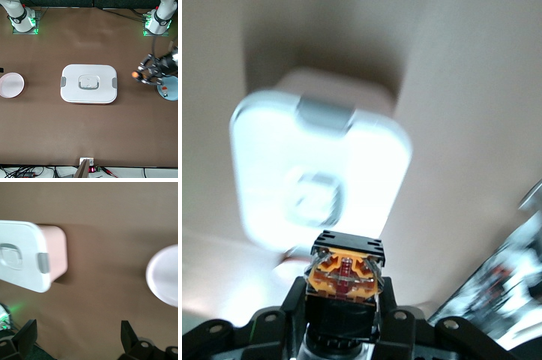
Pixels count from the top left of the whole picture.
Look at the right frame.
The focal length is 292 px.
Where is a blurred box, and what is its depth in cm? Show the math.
Pixel: (318, 165)
Opposite edges: (233, 160), (395, 198)
Apparent span = √((395 − 233)² + (198 − 160)²) = 166 px
True span ≈ 23.9 cm
Depth = focal length × true span ÷ apparent span = 292 × 23.9 ÷ 166 = 42.0 cm
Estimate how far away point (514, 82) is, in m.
0.451
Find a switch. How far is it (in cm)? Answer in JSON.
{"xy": [343, 274], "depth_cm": 13.7}
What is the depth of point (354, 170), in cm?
40.4
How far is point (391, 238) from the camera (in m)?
0.772
